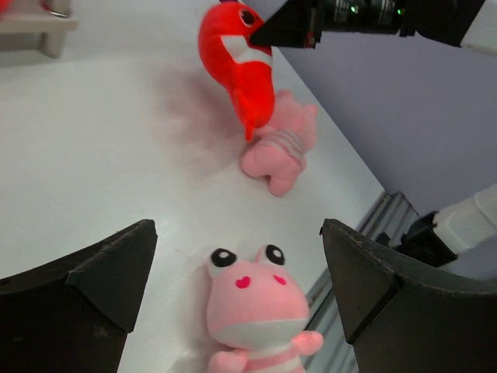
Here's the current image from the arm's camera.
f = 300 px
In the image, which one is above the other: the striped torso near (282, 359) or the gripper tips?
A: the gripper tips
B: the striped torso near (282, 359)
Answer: A
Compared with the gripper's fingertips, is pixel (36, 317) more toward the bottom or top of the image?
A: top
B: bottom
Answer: B
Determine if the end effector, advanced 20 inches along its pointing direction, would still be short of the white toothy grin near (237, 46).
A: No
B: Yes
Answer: A
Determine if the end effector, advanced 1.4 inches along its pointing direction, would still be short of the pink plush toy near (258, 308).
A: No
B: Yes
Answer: A
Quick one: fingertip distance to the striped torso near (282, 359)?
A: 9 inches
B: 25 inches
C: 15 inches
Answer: A
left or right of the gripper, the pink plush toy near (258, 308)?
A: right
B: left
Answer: A
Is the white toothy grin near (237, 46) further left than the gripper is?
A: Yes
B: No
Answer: A
